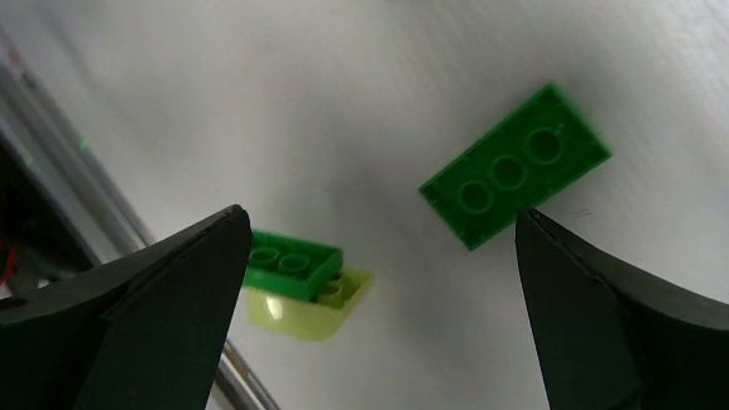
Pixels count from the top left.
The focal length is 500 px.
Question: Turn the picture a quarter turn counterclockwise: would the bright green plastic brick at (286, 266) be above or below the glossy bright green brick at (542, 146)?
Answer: below

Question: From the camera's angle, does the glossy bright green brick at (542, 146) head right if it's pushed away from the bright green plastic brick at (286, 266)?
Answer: yes

